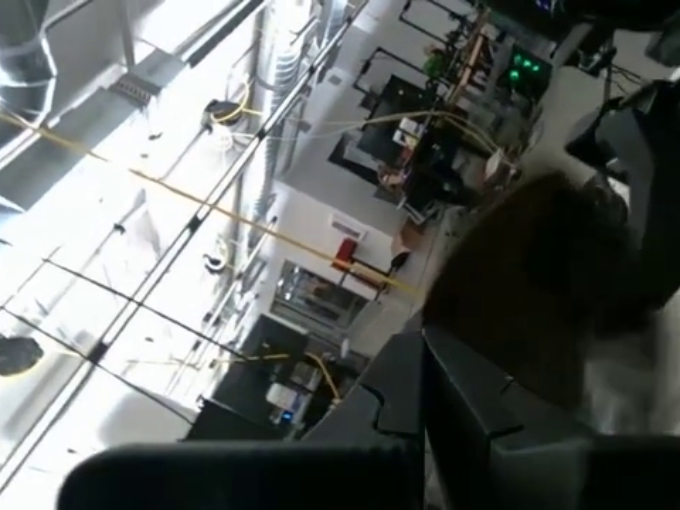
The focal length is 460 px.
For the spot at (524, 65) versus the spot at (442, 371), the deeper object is the spot at (524, 65).
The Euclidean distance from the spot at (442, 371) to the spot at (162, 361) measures 3.83m.
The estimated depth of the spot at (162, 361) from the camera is 3.57m.
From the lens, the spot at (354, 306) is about 4.84m away.
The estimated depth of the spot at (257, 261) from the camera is 4.82m.
